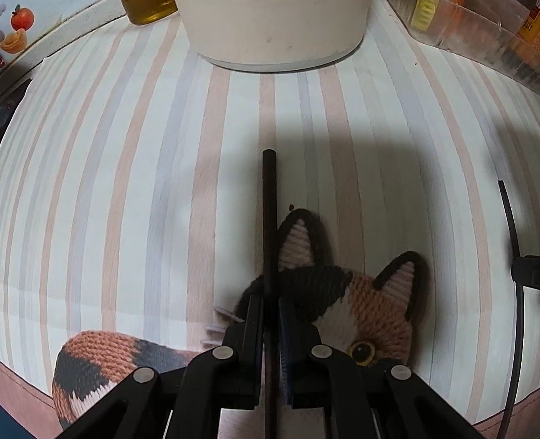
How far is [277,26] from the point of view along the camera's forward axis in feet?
0.39

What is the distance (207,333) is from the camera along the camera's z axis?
0.12 metres

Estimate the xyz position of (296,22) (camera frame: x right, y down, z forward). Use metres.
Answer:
(0.016, -0.117, 0.117)

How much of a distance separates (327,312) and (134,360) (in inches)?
4.38

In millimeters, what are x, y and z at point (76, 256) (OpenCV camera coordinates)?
(-130, 23, 134)

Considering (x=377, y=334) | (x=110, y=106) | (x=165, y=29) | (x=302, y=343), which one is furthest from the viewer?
(x=165, y=29)

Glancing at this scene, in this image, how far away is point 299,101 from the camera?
0.15 meters

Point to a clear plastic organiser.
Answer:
[488,36]

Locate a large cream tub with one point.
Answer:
(275, 6)

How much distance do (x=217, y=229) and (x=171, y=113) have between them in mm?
92

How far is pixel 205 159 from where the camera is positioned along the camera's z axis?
0.14 m

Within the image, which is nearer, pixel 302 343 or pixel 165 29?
pixel 302 343

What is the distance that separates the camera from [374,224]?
127mm

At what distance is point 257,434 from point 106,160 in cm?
19.9

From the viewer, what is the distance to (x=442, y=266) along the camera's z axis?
0.12 meters

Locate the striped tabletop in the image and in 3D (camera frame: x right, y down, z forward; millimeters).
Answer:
[120, 185], at (-97, -23, 145)

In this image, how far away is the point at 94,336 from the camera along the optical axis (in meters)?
0.12

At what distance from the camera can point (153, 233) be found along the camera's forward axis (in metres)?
0.13

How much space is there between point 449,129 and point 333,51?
98 millimetres

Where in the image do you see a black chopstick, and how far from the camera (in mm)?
(268, 211), 132 mm

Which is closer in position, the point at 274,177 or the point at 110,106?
the point at 274,177
